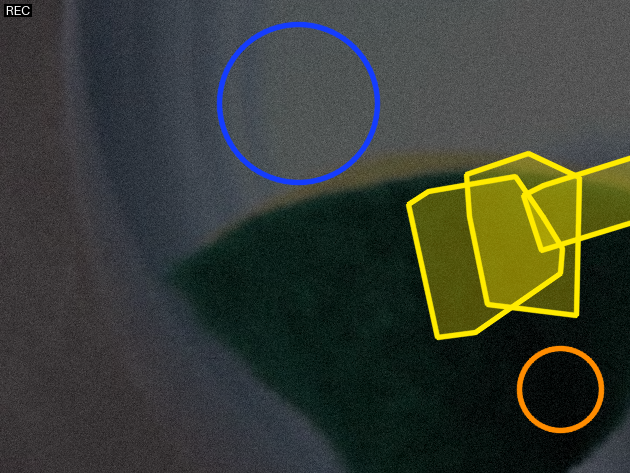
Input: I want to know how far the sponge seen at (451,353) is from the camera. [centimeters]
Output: 10.2 cm
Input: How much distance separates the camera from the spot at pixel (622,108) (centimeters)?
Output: 23.3 cm
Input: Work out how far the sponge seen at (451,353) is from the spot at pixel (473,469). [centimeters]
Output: 1.2 cm
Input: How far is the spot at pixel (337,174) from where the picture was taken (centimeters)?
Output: 25.4 cm
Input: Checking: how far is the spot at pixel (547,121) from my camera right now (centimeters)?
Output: 23.9 cm
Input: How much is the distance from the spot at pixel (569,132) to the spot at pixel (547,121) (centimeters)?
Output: 0.6 cm
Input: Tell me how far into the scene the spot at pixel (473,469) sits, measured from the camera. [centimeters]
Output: 10.1 cm
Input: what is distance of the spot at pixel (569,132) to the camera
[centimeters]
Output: 23.6 cm
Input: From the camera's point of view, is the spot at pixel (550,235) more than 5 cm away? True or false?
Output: true
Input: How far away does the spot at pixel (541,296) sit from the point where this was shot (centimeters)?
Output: 10.4 cm
